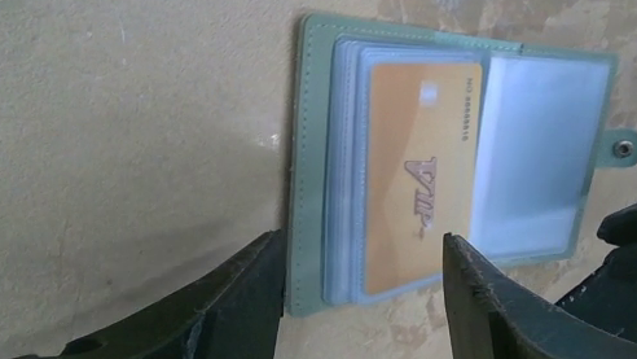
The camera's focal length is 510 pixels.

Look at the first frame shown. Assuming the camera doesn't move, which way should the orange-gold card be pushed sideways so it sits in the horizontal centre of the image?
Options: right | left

left

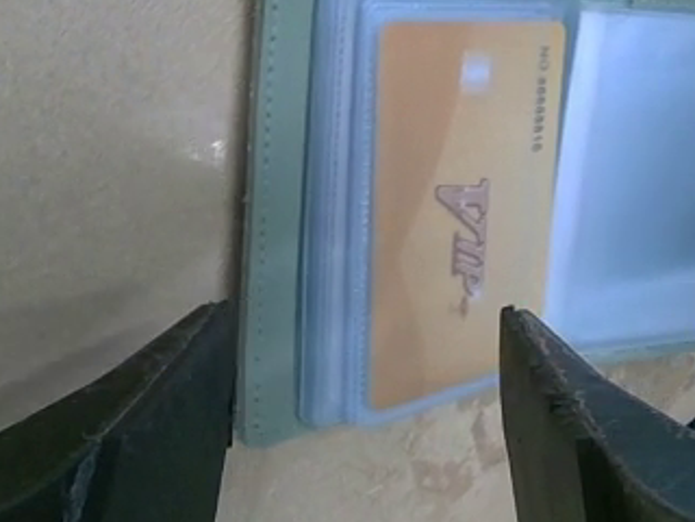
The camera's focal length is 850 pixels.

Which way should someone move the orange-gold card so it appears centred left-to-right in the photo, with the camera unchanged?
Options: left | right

left

